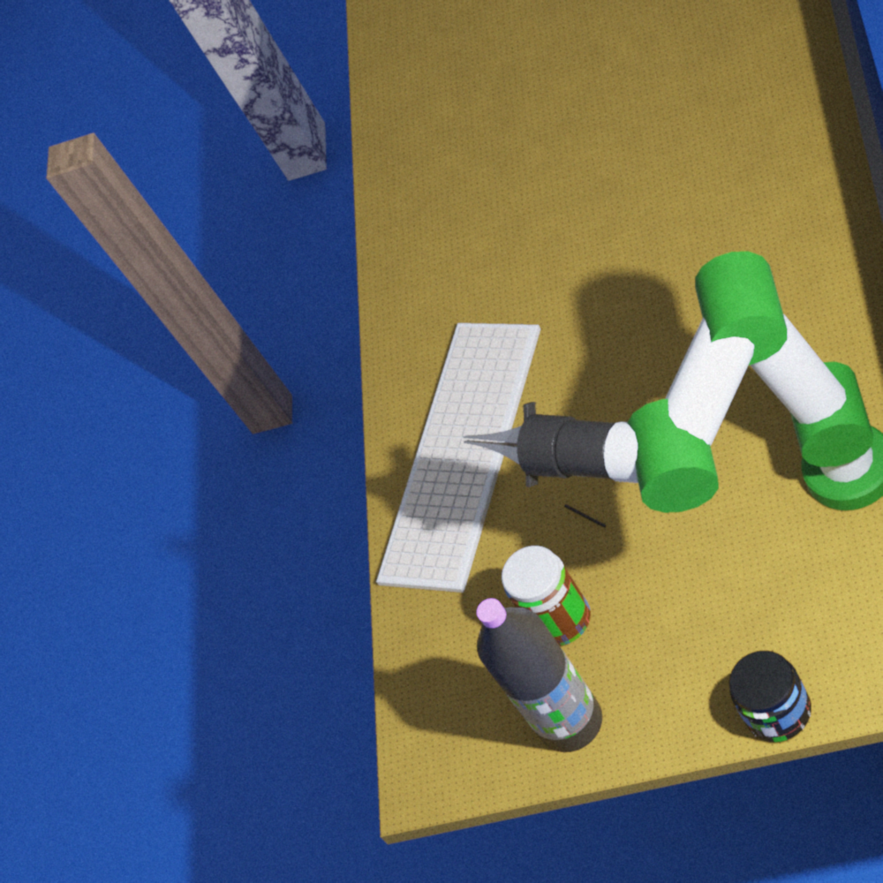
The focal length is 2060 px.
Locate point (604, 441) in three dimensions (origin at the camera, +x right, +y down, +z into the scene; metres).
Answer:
(0.189, -0.001, 2.393)

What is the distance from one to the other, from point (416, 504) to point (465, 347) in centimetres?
26.6

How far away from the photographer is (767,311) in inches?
92.04

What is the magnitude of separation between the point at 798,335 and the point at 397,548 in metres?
0.701

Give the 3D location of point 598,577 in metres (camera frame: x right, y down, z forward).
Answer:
(0.209, 0.181, 2.750)

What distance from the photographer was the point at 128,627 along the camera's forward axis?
3.961 meters

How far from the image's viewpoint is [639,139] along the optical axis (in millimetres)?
3136

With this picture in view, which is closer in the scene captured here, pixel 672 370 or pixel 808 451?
pixel 808 451

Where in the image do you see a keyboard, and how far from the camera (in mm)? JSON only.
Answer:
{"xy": [453, 466], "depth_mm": 2916}

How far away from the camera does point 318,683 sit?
3.736 meters

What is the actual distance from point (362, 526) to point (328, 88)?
1.164 m

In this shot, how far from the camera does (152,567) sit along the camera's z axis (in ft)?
13.187

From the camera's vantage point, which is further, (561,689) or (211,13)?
(211,13)

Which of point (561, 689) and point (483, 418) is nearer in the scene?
point (561, 689)

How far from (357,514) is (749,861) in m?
1.054

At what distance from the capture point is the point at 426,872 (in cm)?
345.7

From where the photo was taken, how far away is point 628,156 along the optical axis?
10.257 ft

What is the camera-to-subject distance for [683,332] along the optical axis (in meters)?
2.914
